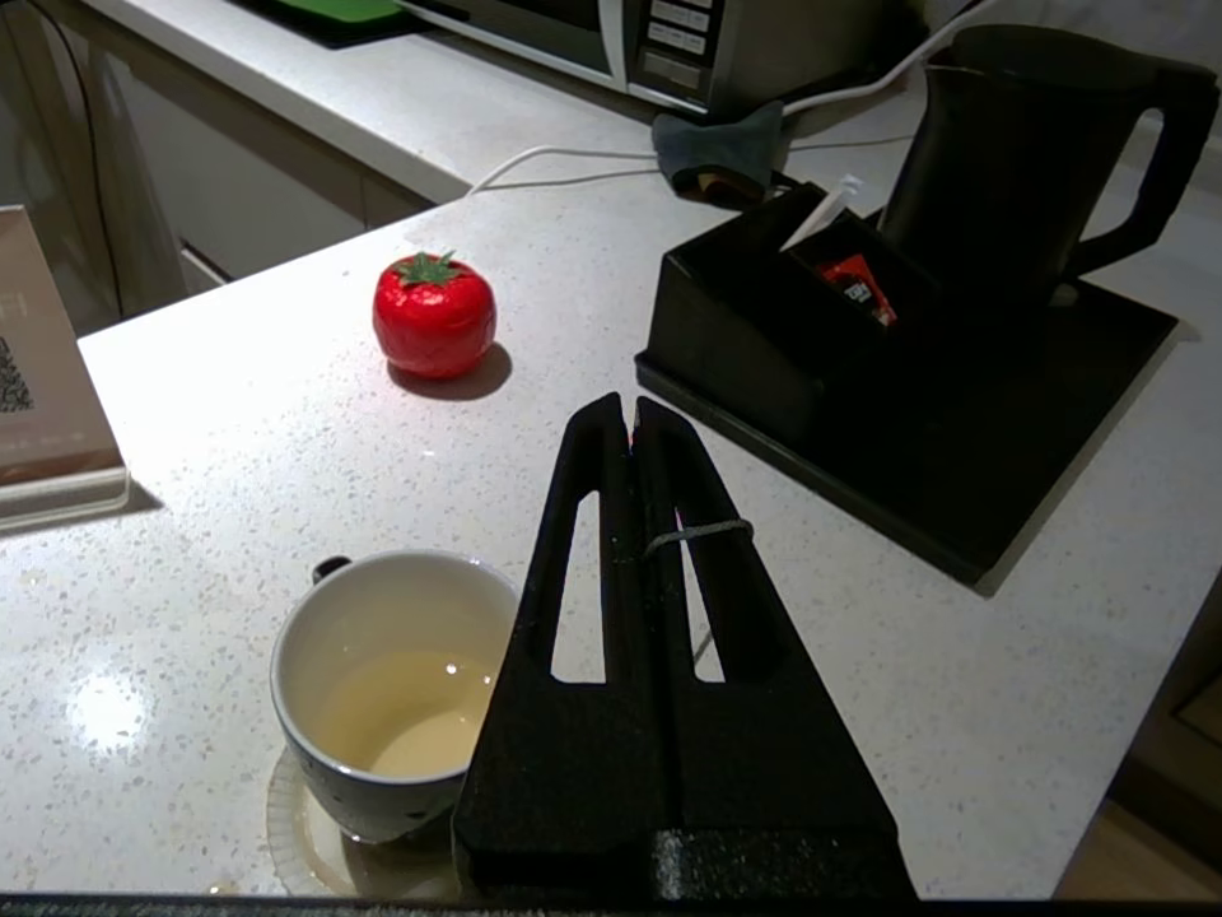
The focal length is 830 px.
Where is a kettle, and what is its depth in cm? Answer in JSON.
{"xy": [1040, 91], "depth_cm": 46.5}
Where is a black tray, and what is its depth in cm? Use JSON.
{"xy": [927, 418], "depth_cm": 51.4}
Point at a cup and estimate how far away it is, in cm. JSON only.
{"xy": [395, 634], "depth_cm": 31.1}
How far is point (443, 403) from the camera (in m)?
0.511
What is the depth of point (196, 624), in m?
0.388
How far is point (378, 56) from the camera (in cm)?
94.4
